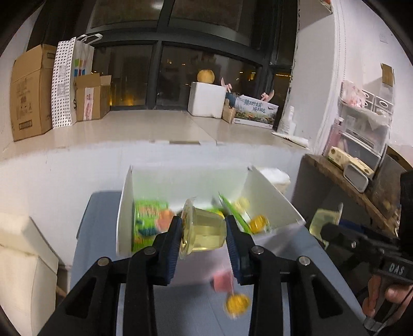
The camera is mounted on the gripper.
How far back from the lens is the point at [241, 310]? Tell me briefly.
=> About 189 mm.
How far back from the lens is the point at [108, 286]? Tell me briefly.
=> About 52 mm.
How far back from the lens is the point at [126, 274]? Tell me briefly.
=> About 63 mm.
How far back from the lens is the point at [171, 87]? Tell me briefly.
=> About 809 mm.
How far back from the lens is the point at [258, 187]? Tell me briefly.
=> About 361 mm.
